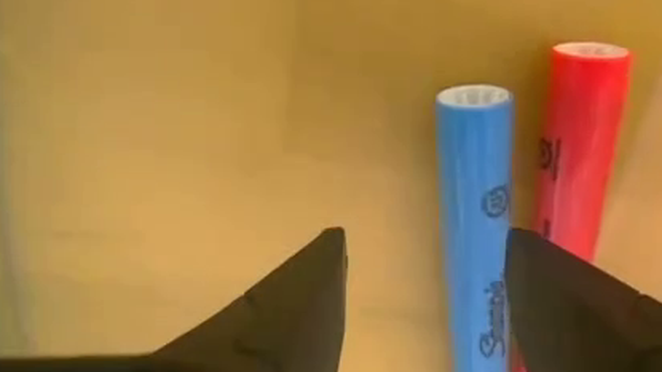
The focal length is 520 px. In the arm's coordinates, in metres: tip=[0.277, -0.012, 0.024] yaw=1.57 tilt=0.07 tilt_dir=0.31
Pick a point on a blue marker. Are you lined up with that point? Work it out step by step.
Blue marker: pixel (474, 106)
Spot straight below the gripper: (414, 175)
Offset right in the image ≈ 0.011 m
Offset up in the image ≈ 0.026 m
Image right, in the arm's axes = (cos(yaw), sin(yaw)) = (cos(1.57), sin(1.57)) = (0.001, 1.000)
Image up, in the arm's axes = (-sin(yaw), cos(yaw)) = (-1.000, 0.001)
Move = offset right × image right + offset up × image up = 0.011 × (0.001, 1.000) + 0.026 × (-1.000, 0.001) = (-0.026, 0.011) m
New position = tip + move = (0.277, -0.012) + (-0.026, 0.011) = (0.251, -0.001) m
Length of the move = √((-0.026)² + 0.011²) = 0.028 m
Lined up (within 0.02 m)? 0.028 ≥ 0.02, so no
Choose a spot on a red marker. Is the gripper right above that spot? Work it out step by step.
Red marker: pixel (587, 88)
Spot straight below the gripper: (414, 175)
Offset right in the image ≈ 0.037 m
Offset up in the image ≈ 0.030 m
Image right, in the arm's axes = (cos(yaw), sin(yaw)) = (cos(1.57), sin(1.57)) = (0.001, 1.000)
Image up, in the arm's axes = (-sin(yaw), cos(yaw)) = (-1.000, 0.001)
Move = offset right × image right + offset up × image up = 0.037 × (0.001, 1.000) + 0.030 × (-1.000, 0.001) = (-0.030, 0.037) m
New position = tip + move = (0.277, -0.012) + (-0.030, 0.037) = (0.247, 0.025) m
Length of the move = √((-0.030)² + 0.037²) = 0.048 m
Lined up (within 0.02 m)? 0.048 ≥ 0.02, so no
